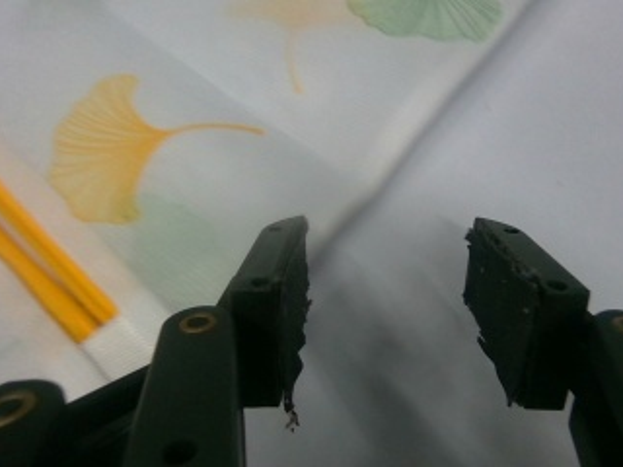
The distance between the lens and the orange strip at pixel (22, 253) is 130 millimeters.
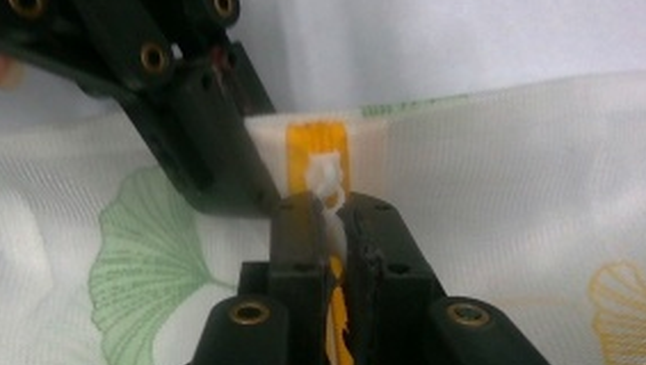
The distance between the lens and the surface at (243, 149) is 105 millimeters.
